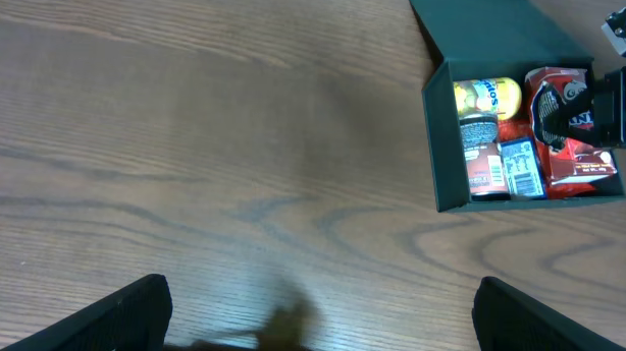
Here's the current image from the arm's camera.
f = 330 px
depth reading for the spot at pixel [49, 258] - 40.4 centimetres.
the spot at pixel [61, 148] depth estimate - 43.7 centimetres.
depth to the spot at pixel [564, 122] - 35.3 centimetres.
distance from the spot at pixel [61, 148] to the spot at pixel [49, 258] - 14.2 centimetres.
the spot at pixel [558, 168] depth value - 38.2 centimetres.
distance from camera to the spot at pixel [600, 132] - 29.1 centimetres.
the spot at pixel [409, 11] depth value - 51.4 centimetres.
